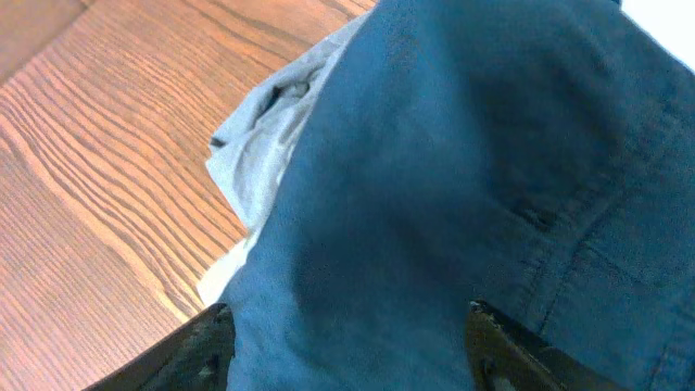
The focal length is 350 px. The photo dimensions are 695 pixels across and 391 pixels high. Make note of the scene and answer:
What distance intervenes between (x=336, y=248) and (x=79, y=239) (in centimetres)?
22.9

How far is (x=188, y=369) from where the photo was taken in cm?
7.0

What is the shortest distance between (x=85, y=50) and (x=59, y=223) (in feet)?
0.528

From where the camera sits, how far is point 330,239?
0.539ft

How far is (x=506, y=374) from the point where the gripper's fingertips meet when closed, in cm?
4.0

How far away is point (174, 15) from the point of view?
32.1cm

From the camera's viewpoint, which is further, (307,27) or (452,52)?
(307,27)

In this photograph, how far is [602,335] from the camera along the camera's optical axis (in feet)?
0.496

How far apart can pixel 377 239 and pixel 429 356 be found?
5.8 centimetres

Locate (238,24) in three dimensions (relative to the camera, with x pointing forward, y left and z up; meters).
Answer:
(0.313, 0.100, 0.154)

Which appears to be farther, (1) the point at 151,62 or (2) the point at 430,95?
(1) the point at 151,62

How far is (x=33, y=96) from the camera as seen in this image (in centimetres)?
30.9

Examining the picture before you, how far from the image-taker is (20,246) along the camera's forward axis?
0.894ft

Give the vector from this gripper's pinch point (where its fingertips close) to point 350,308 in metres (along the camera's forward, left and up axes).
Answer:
(0.066, -0.001, -0.018)

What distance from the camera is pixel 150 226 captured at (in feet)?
0.881

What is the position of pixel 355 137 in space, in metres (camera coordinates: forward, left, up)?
(0.175, -0.003, 0.029)

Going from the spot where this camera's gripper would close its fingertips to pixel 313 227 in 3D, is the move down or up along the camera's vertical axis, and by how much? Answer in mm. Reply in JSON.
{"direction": "up", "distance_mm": 19}

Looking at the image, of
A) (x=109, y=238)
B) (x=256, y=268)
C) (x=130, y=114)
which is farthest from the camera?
(x=130, y=114)

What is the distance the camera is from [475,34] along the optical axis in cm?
18.6

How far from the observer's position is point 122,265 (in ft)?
0.861

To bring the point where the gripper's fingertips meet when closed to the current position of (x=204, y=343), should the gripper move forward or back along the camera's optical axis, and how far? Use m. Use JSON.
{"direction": "back", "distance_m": 0.019}

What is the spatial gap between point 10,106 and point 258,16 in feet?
0.764

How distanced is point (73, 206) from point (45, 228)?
2.6cm

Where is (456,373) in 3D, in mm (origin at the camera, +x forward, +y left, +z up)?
(158, -48, -80)

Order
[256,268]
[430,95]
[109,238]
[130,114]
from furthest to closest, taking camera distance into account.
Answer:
[130,114]
[109,238]
[430,95]
[256,268]

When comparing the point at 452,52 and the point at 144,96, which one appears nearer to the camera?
the point at 452,52

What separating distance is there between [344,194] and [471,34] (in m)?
0.110
